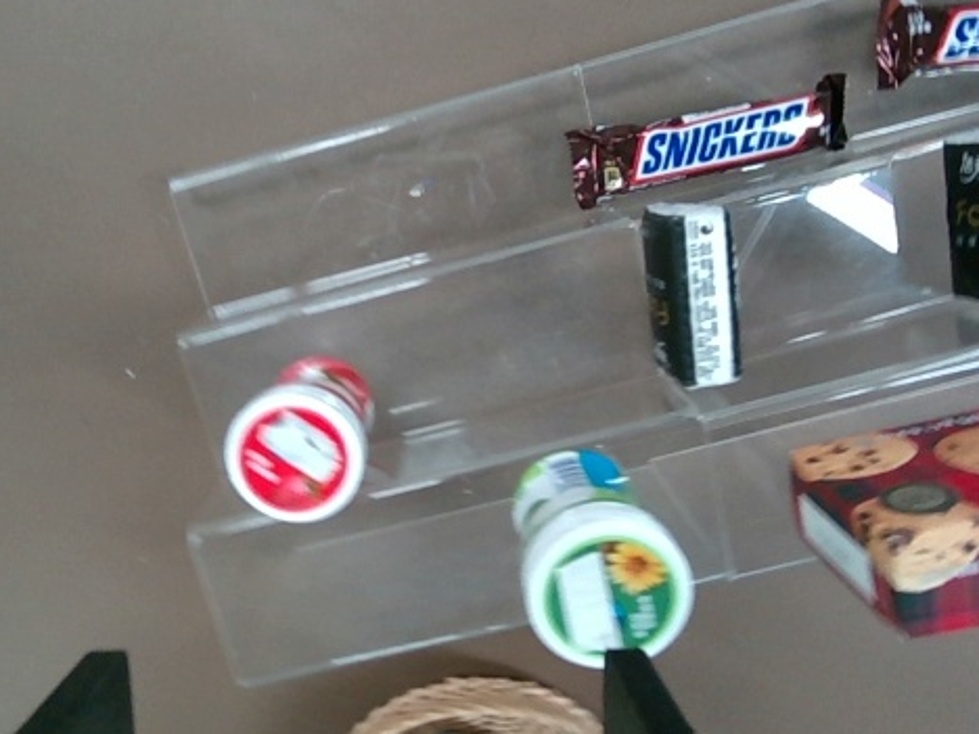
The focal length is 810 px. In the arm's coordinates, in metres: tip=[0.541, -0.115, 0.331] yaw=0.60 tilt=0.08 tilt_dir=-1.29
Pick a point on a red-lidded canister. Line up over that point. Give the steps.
Red-lidded canister: pixel (296, 448)
Spot straight below the gripper: (422, 353)
Offset right in the image ~ -0.045 m
Offset up in the image ~ -0.008 m
Image right, in the arm's axes = (cos(yaw), sin(yaw)) = (cos(0.60), sin(0.60)) = (0.825, 0.565)
Image up, in the arm's axes = (-sin(yaw), cos(yaw)) = (-0.565, 0.825)
Move = offset right * image right + offset up * image up = -0.045 * (0.825, 0.565) + (-0.008) * (-0.565, 0.825) = (-0.033, -0.032) m
Goal = tip + move = (0.541, -0.115) + (-0.033, -0.032) = (0.508, -0.147) m
Length of the move = sqrt((-0.033)**2 + (-0.032)**2) = 0.046 m
Lined up before moving (within 0.02 m)? 0.046 >= 0.02, so no
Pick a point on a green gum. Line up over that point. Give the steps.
Green gum: pixel (605, 578)
Spot straight below the gripper: (422, 353)
Offset right in the image ~ 0.066 m
Offset up in the image ~ -0.036 m
Image right, in the arm's axes = (cos(yaw), sin(yaw)) = (cos(0.60), sin(0.60)) = (0.825, 0.565)
Image up, in the arm's axes = (-sin(yaw), cos(yaw)) = (-0.565, 0.825)
Move = offset right * image right + offset up * image up = 0.066 * (0.825, 0.565) + (-0.036) * (-0.565, 0.825) = (0.075, 0.008) m
Goal = tip + move = (0.541, -0.115) + (0.075, 0.008) = (0.616, -0.107) m
Length of the move = sqrt(0.075**2 + 0.008**2) = 0.075 m
Lined up before moving (within 0.02 m)? 0.075 >= 0.02, so no
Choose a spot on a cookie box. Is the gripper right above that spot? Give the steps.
Cookie box: pixel (957, 505)
Spot straight below the gripper: (422, 353)
Offset right in the image ~ 0.185 m
Offset up in the image ~ -0.016 m
Image right, in the arm's axes = (cos(yaw), sin(yaw)) = (cos(0.60), sin(0.60)) = (0.825, 0.565)
Image up, in the arm's axes = (-sin(yaw), cos(yaw)) = (-0.565, 0.825)
Move = offset right * image right + offset up * image up = 0.185 * (0.825, 0.565) + (-0.016) * (-0.565, 0.825) = (0.162, 0.091) m
Goal = tip + move = (0.541, -0.115) + (0.162, 0.091) = (0.703, -0.024) m
Length of the move = sqrt(0.162**2 + 0.091**2) = 0.186 m
Lined up (within 0.02 m)? 0.186 >= 0.02, so no
